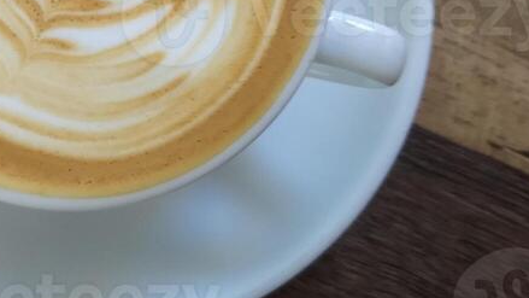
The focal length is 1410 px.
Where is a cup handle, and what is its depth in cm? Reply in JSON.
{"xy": [359, 52], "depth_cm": 29.8}
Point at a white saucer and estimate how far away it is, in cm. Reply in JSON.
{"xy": [159, 233], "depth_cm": 32.8}
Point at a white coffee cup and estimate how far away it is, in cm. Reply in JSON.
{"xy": [319, 56], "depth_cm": 30.0}
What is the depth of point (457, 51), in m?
0.344
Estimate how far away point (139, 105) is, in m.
0.301
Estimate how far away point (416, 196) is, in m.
0.339
